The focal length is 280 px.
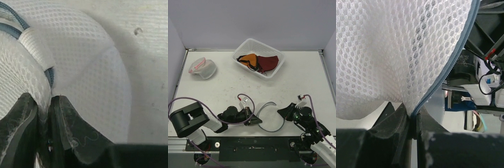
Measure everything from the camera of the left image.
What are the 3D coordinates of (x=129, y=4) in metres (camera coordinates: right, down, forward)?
(0.035, -0.063, 0.221)

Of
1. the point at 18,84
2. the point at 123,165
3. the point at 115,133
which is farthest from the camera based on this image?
the point at 115,133

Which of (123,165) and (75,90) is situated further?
(75,90)

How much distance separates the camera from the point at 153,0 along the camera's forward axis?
0.210 m

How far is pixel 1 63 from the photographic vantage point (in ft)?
0.558

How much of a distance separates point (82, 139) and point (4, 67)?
10.0 cm

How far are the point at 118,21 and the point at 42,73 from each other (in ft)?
0.377

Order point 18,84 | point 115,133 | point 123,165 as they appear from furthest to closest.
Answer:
point 115,133
point 18,84
point 123,165

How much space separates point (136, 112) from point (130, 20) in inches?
2.80

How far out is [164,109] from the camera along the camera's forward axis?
0.674 ft

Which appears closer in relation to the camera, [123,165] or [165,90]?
[123,165]

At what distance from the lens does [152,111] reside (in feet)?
0.691

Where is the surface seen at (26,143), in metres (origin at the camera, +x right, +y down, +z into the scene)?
(-0.020, 0.020, 0.094)

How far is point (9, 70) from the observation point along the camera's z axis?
0.544ft

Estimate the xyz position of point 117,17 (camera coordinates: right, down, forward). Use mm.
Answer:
(27, -54, 227)

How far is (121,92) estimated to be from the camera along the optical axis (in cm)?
19.4

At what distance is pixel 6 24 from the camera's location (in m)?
0.164

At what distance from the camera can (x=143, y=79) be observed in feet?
0.703

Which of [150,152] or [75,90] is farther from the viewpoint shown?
[75,90]

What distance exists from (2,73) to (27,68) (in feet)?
0.134

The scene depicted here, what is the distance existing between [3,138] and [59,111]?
1.33 inches

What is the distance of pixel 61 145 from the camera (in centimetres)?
8.2

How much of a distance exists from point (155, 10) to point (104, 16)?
0.043m
